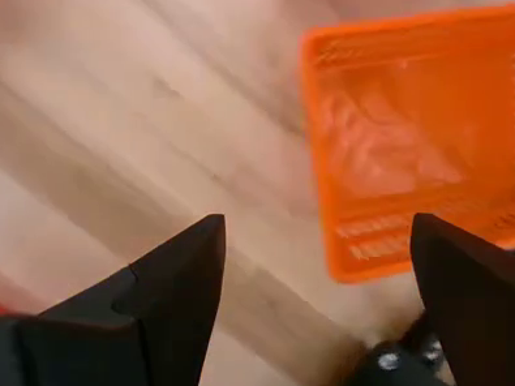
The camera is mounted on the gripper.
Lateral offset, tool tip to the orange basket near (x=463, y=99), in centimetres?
Roughly 10.2 cm to the right.
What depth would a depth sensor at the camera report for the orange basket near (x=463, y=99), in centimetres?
Around 25.5 cm.
